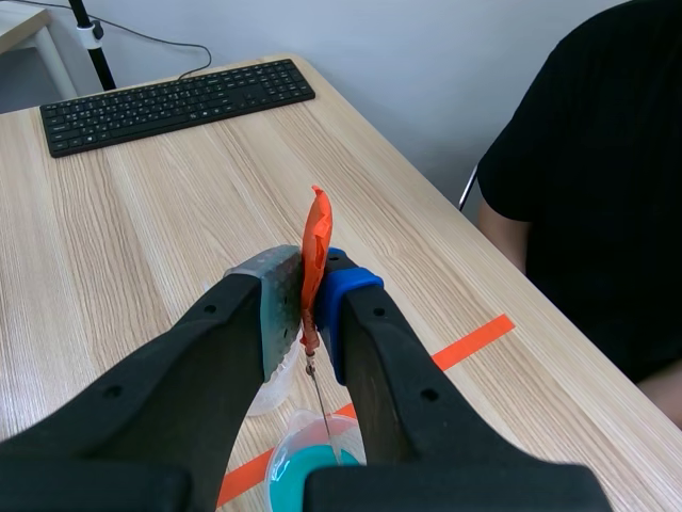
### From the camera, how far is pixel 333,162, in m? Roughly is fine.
0.64 metres

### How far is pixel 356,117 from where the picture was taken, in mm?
712 millimetres

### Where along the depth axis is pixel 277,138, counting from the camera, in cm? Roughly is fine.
66 centimetres

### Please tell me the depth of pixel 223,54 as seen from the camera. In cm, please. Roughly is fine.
86 centimetres

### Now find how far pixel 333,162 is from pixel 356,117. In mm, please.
126 millimetres

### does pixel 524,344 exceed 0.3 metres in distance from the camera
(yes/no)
yes

